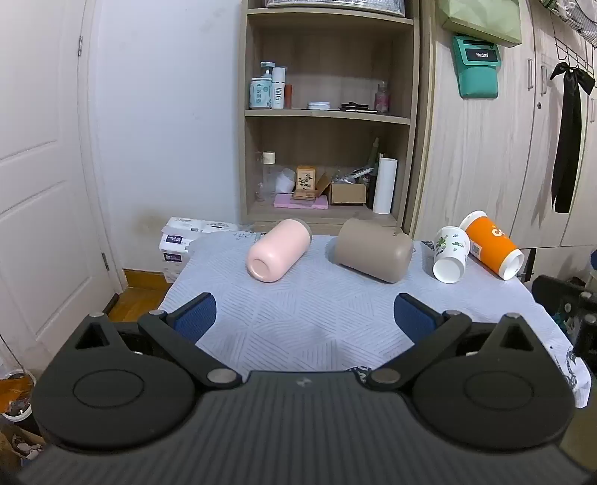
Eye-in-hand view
Who's closer to the camera, the taupe cup at x=373, y=249 or the pale patterned cloth at x=298, y=320?
=> the pale patterned cloth
What depth does the camera see pixel x=182, y=15 at?
=> 82.6 cm
From this vantage point, how far off is the pink cup at x=279, y=249?
=> 38.0 cm
please estimate depth for the white printed paper cup at x=450, y=254
=> 38.2 cm
